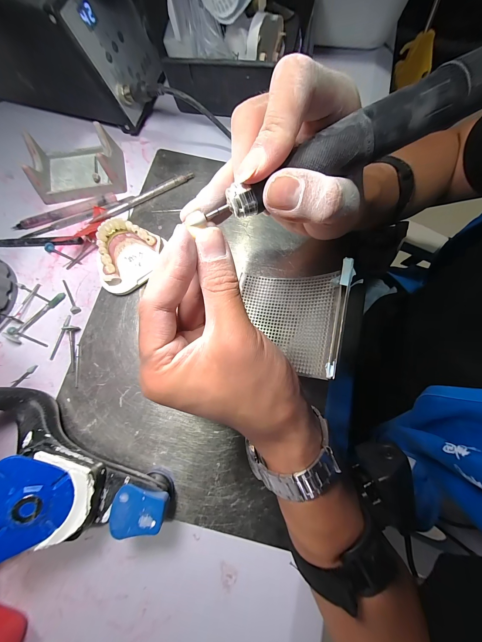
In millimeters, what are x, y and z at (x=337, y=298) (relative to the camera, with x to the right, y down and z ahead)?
(84, -20, 206)

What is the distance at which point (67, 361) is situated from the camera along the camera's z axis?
0.808 ft

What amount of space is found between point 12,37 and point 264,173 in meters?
0.36

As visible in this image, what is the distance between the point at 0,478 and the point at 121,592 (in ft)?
0.47

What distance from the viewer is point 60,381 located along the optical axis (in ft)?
0.79

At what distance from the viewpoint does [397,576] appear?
0.17 m

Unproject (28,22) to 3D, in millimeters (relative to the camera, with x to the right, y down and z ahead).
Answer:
(-203, -285, 223)

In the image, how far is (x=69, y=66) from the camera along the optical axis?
24.9 cm

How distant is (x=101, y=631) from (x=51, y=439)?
0.16m

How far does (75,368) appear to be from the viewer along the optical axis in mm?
244

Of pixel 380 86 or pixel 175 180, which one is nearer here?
pixel 175 180

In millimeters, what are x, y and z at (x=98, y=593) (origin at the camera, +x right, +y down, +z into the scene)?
(-122, 233, 201)

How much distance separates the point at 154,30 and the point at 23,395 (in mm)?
398

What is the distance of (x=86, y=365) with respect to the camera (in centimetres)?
24.5

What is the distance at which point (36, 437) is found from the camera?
0.21 metres

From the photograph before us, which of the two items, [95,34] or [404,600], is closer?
[404,600]

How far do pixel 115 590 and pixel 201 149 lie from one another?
0.48 metres

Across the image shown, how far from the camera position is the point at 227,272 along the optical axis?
125 mm

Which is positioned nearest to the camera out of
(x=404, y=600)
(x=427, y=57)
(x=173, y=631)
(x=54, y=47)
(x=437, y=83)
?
(x=437, y=83)

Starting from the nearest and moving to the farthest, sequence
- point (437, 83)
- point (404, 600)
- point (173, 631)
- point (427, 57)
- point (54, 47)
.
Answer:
point (437, 83) < point (404, 600) < point (173, 631) < point (54, 47) < point (427, 57)

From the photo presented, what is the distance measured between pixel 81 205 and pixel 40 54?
0.15m

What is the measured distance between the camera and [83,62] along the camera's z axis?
242mm

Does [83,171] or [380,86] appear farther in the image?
[380,86]
